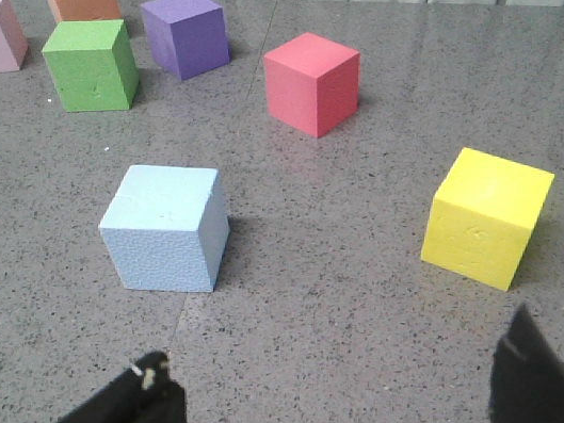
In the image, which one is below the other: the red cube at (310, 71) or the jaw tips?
the jaw tips
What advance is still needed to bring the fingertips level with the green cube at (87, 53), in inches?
15.4 in
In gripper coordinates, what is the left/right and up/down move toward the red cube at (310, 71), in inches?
left: 0.6 in / up: 1.9 in
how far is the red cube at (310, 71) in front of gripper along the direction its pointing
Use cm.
36.3 cm
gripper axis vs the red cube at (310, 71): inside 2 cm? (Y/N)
N
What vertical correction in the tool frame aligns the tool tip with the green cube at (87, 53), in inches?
up: 2.4 in
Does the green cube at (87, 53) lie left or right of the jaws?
left
